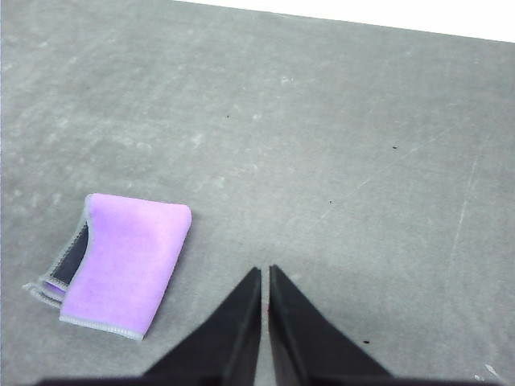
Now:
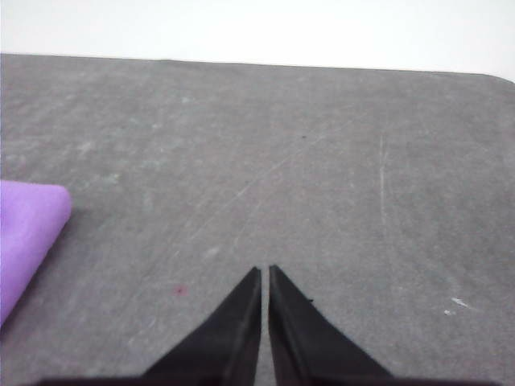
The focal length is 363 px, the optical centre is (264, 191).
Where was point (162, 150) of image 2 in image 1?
[260, 151]
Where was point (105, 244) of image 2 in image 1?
[215, 255]
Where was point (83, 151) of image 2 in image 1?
[196, 144]
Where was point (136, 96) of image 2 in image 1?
[239, 70]
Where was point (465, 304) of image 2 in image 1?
[495, 373]
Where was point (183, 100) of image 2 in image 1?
[282, 81]
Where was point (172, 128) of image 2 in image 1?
[270, 121]
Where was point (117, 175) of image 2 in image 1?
[223, 178]
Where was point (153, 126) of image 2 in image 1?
[253, 117]
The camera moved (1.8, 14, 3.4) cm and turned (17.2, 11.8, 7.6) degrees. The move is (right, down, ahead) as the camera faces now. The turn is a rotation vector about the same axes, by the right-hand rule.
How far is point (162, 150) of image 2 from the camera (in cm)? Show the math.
In image 1: (260, 151)
Lens distortion: small
Corrected for the turn = (260, 151) rotated by (-17.2, -11.8, -7.6) degrees = (185, 268)
Parallax in y = 268 - 150 = 118 px
Pixels from centre = 268 - 191 = 77 px
Depth = (focal length * move down - pixels from centre * move ahead) / parallax = (363 * 14 - 77 * 3.4) / 118 = (5082 - 261.8) / 118 = 4820.2 / 118 = 40.8 cm
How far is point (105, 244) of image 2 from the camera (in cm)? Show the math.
In image 1: (215, 255)
Lens distortion: small
Corrected for the turn = (215, 255) rotated by (-17.2, -11.8, -7.6) degrees = (144, 397)
Parallax in y = 397 - 244 = 153 px
Pixels from centre = 397 - 191 = 206 px
Depth = (focal length * move down - pixels from centre * move ahead) / parallax = (363 * 14 - 206 * 3.4) / 153 = (5082 - 700.4) / 153 = 4381.6 / 153 = 28.6 cm
